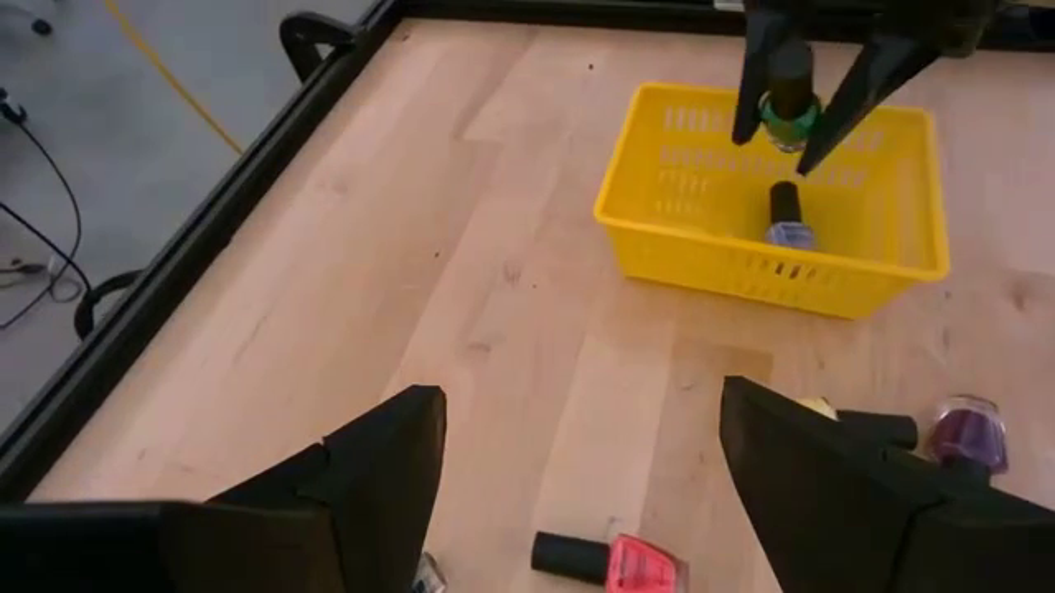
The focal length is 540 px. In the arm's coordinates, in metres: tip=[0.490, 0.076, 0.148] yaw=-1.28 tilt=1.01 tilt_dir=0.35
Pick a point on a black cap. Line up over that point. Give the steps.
Black cap: at (569, 557)
Spot straight below the gripper: (591, 549)
Offset right in the image ≈ -0.009 m
Offset up in the image ≈ -0.002 m
Image right, in the arm's axes = (cos(yaw), sin(yaw)) = (cos(-1.28), sin(-1.28)) = (0.287, -0.958)
Image up, in the arm's axes = (-sin(yaw), cos(yaw)) = (0.958, 0.287)
Move = offset right * image right + offset up * image up = -0.009 * (0.287, -0.958) + (-0.002) * (0.958, 0.287) = (-0.004, 0.008) m
Goal = tip + move = (0.490, 0.076) + (-0.004, 0.008) = (0.486, 0.084) m
Length of the move = sqrt((-0.004)^2 + 0.008^2) = 0.009 m
Lined up before moving (within 0.02 m)? 0.009 < 0.02, so yes
